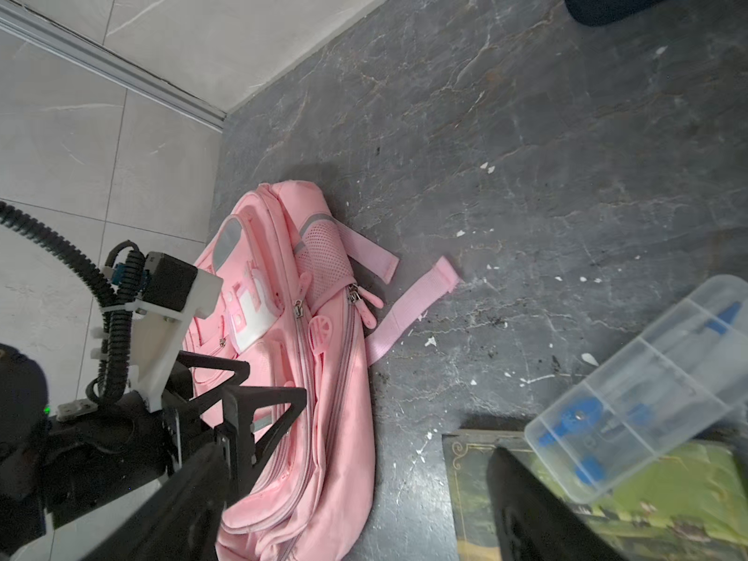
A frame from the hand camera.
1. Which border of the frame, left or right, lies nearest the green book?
right
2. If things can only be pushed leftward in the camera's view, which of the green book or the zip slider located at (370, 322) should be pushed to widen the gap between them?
the zip slider
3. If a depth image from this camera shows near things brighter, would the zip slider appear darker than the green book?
yes
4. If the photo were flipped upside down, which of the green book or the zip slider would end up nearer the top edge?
the green book
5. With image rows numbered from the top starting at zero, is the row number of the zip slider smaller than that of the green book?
yes
